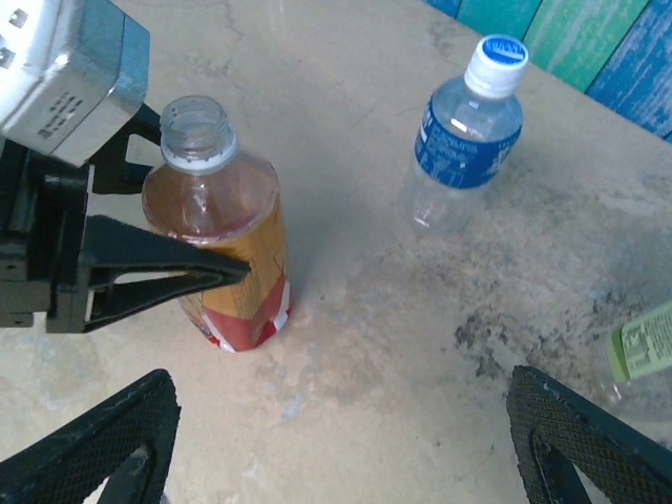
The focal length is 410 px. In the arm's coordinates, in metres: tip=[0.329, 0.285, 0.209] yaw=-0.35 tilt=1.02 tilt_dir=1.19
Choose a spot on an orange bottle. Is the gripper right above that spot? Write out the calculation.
Orange bottle: pixel (210, 200)
Going straight down, the gripper lands at: (329, 456)
Error right in the image ≈ -0.056 m
Error up in the image ≈ 0.091 m
Image right, in the arm's axes = (cos(yaw), sin(yaw)) = (cos(-0.35), sin(-0.35)) = (0.939, -0.343)
Image up, in the arm's axes = (-sin(yaw), cos(yaw)) = (0.343, 0.939)
Move = error right × image right + error up × image up = -0.056 × (0.939, -0.343) + 0.091 × (0.343, 0.939) = (-0.021, 0.105) m
New position = tip + move = (0.329, 0.285) + (-0.021, 0.105) = (0.308, 0.390) m
Distance to move = √((-0.021)² + 0.105²) = 0.107 m
Lined up (within 0.02 m)? 0.107 ≥ 0.02, so no
